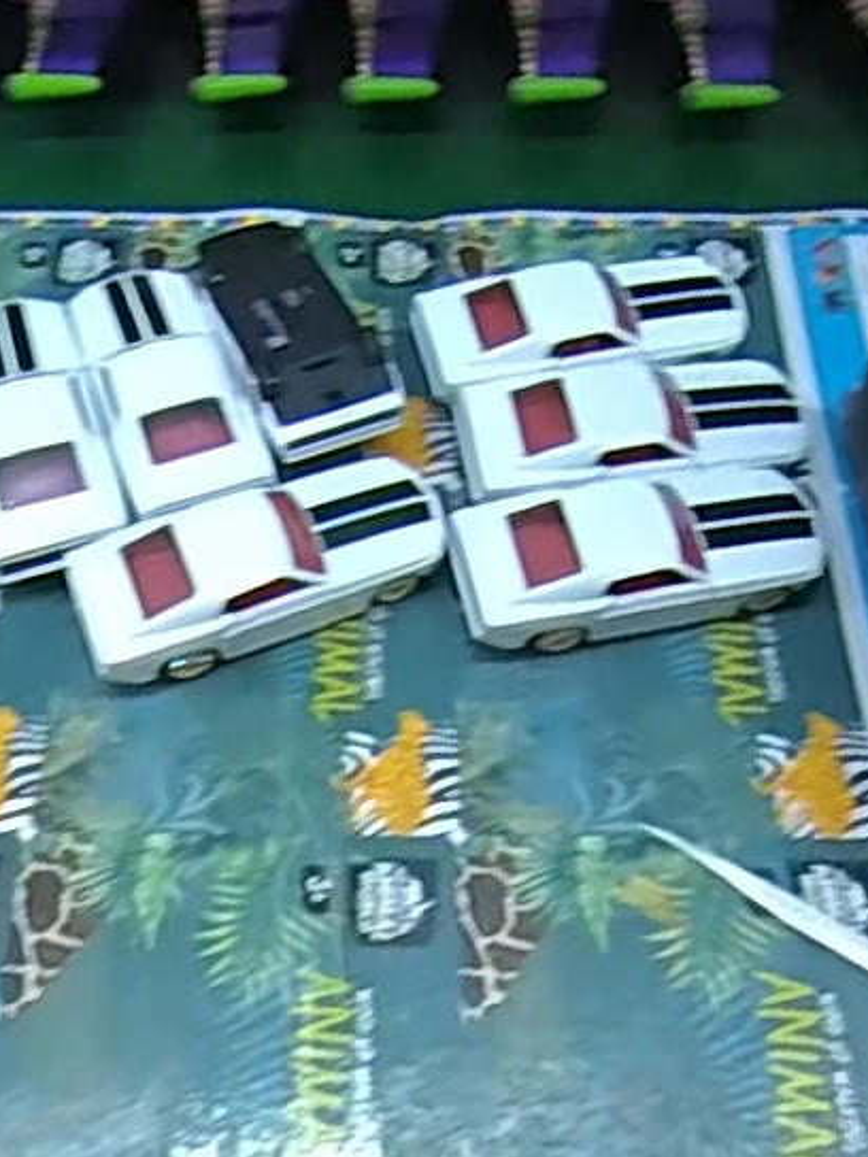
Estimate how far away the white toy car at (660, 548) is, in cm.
45.6
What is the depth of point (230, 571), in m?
0.43
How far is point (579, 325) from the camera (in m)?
0.50
